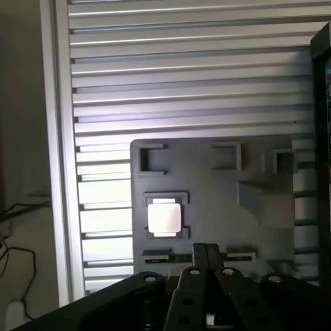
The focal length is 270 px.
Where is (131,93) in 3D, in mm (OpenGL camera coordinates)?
(-44, 95, -365)

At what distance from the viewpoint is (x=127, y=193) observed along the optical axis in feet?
1.20

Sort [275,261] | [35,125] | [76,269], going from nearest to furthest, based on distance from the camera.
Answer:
[275,261] → [76,269] → [35,125]

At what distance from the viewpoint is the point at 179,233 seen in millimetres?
342

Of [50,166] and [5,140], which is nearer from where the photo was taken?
[50,166]

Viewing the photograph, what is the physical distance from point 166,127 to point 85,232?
0.580 feet

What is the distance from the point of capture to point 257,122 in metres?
0.35

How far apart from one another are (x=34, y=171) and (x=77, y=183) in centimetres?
93.8

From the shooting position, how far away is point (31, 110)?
120.0 cm

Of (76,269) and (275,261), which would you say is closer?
(275,261)

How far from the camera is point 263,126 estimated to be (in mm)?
352

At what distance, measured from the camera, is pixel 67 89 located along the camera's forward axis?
0.37m

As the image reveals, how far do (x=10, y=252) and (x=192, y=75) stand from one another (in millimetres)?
1224

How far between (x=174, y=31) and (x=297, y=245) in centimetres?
33.0

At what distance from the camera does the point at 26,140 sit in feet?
3.94

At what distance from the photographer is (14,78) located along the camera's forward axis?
1207 millimetres

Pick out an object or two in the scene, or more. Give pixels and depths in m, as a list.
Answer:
- cpu (165, 219): 0.340 m
- fixture plate (207, 178): 0.351 m

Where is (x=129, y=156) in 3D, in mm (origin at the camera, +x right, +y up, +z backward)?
(-46, 11, -362)
